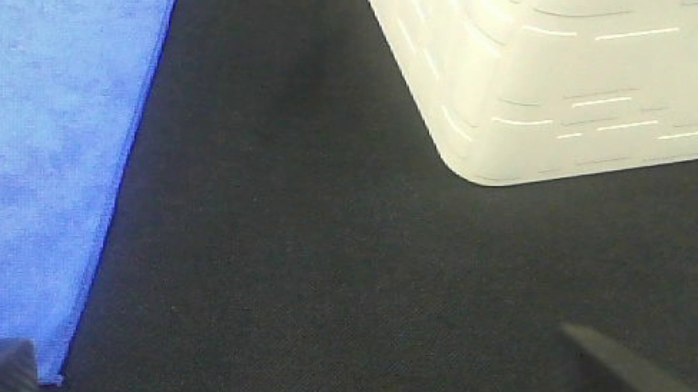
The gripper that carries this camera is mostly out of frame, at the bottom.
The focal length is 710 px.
the bin at pixel (544, 39) left-right relation to gripper: right
depth reading for the bin at pixel (544, 39) (inches): 13.9
